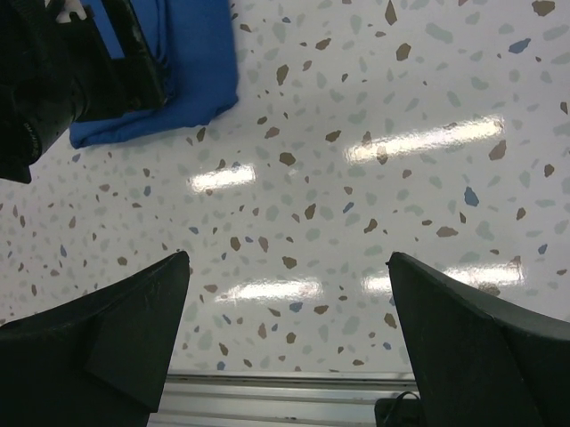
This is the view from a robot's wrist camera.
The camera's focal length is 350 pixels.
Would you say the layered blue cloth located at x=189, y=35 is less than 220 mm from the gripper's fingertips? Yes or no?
No.
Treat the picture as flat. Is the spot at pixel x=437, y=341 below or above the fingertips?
Below.
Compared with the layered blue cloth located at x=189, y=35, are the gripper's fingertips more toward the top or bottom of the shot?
Bottom.
